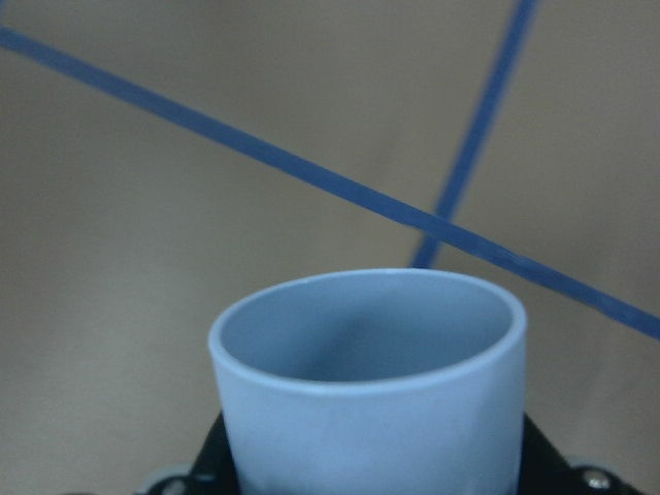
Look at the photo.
Input: distance camera the surface at <299, 320>
Options: 17.0cm | 10.8cm
Output: 17.0cm
Input: Distance of the surface at <336, 333> relative to the surface at <540, 254>?
Options: 12.2cm | 17.7cm
Output: 12.2cm
Input: How far back from the lens is the surface at <336, 333>?
Options: 8.4cm | 17.1cm
Output: 17.1cm
Input: distance camera the surface at <540, 254>
Options: 12.6cm | 23.4cm | 43.2cm | 79.8cm
Output: 23.4cm
Input: distance from camera to the surface at <573, 223>?
Options: 23.4cm | 41.6cm
Output: 23.4cm
